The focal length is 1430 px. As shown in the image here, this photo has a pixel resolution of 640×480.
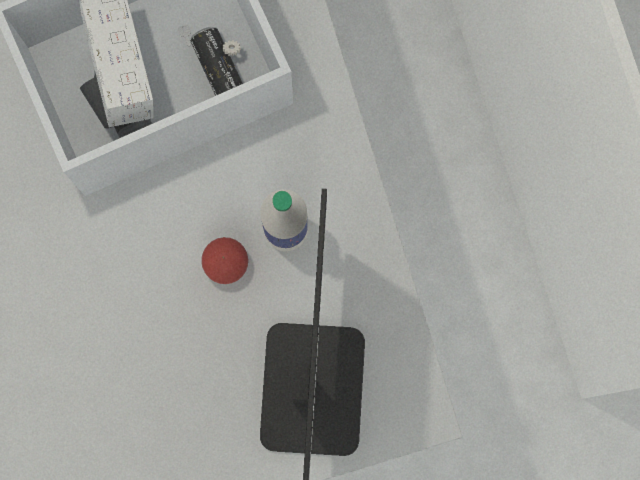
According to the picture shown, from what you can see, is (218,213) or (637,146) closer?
(637,146)

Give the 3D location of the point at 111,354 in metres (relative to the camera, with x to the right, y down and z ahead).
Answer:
(-0.359, 0.197, 2.470)

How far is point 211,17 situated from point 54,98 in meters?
0.313

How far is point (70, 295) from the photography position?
248.4cm

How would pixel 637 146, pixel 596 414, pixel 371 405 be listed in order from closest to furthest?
pixel 637 146 < pixel 371 405 < pixel 596 414

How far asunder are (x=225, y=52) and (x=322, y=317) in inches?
19.29

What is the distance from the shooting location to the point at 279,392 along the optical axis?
2452mm

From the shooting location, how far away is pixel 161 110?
252.9cm

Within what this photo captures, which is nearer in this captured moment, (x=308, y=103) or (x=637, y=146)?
(x=637, y=146)

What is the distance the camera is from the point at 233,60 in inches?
100.12

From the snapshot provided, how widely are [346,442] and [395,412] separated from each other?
99 mm

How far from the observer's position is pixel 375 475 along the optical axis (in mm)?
3109

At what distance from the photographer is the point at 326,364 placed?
2459 mm

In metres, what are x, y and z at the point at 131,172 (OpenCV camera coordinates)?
(-0.328, -0.117, 2.494)

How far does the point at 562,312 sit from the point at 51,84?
120.3 centimetres

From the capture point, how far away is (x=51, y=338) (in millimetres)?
2474

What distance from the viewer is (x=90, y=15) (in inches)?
92.77
